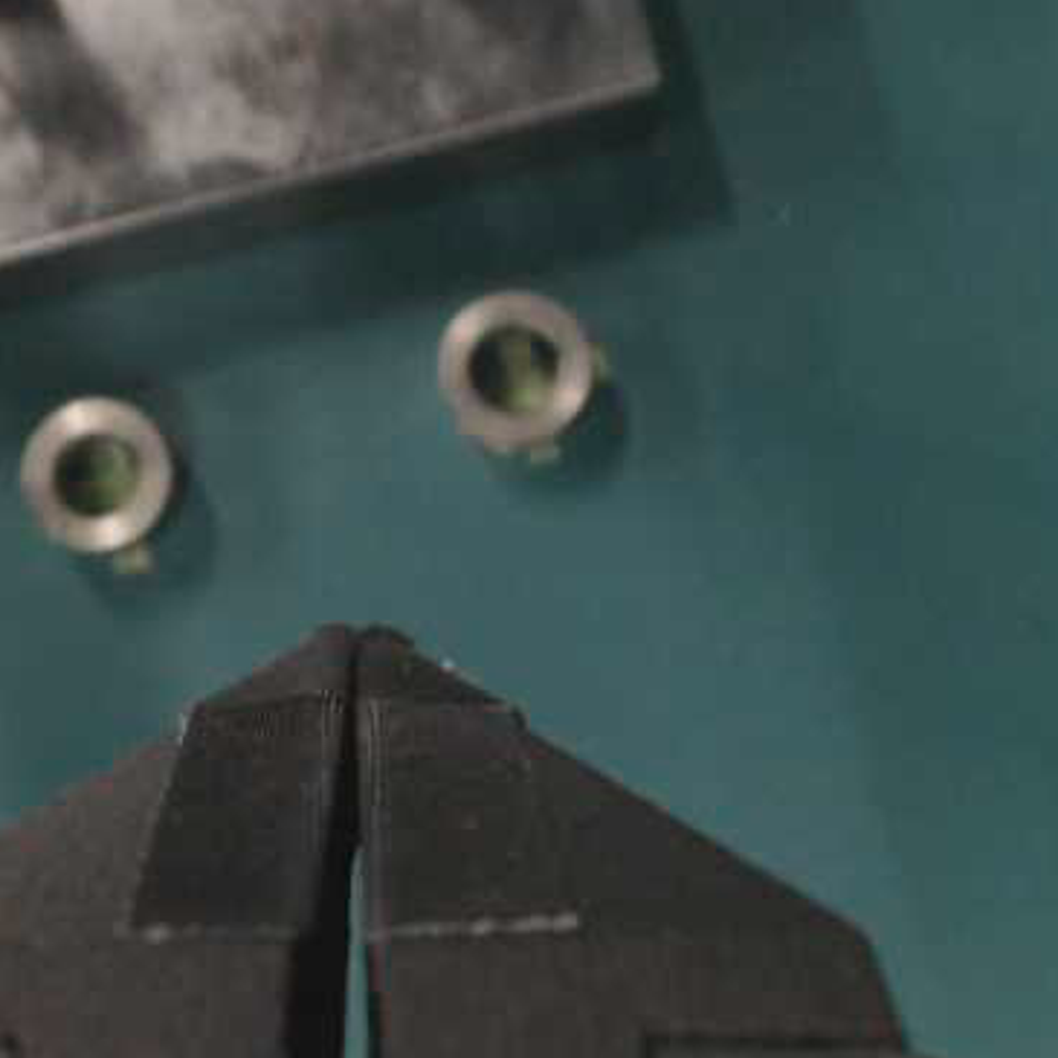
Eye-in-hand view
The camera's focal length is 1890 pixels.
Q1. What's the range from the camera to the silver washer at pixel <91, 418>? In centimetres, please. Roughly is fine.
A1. 31 cm

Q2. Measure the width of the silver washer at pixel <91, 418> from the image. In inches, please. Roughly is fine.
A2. 1 in

